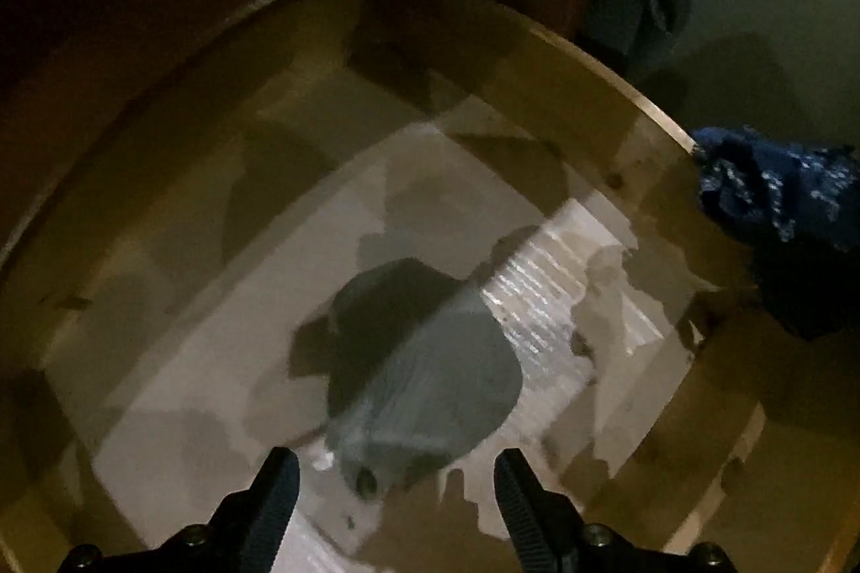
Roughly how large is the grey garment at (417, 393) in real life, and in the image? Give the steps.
Real span ≈ 9.6 cm
Edges: (354, 278), (454, 459)
Apparent span = √((454 − 354)² + (459 − 278)²) = 207 px
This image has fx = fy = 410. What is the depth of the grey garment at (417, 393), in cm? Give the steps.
Depth = focal length × real span / apparent span = 410 × 9.6 / 207 = 19.0 cm
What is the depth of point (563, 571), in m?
0.065
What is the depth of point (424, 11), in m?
0.178
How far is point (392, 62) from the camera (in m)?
0.214
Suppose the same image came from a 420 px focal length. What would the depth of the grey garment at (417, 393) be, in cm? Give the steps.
Depth = focal length × real span / apparent span = 420 × 9.6 / 207 = 19.5 cm
